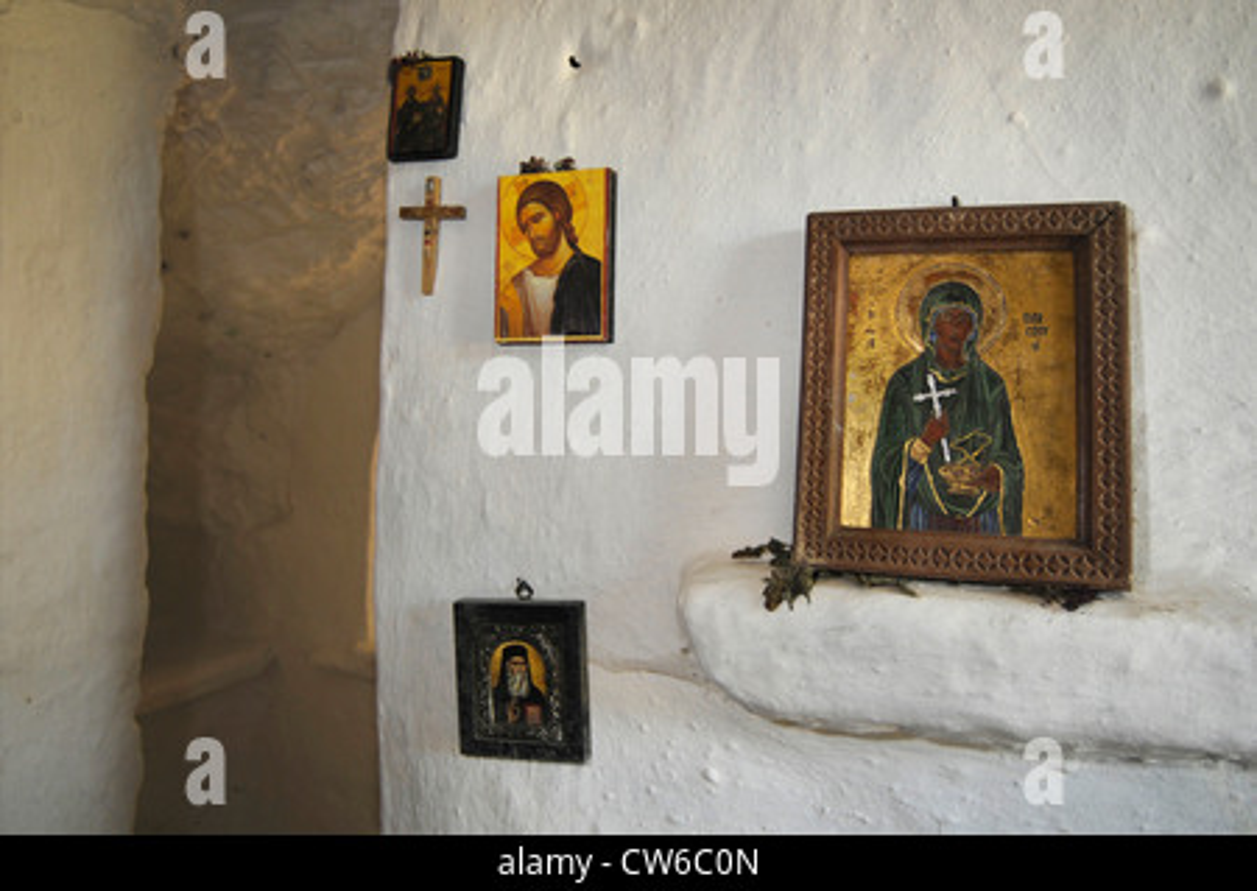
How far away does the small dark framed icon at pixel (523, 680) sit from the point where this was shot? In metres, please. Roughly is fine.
1.2
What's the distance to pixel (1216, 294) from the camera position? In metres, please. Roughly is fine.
1.1
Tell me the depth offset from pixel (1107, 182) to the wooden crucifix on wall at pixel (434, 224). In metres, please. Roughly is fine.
0.2
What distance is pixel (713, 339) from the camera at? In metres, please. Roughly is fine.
1.2
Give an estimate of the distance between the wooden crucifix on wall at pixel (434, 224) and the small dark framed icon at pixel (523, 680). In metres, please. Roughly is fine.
0.5
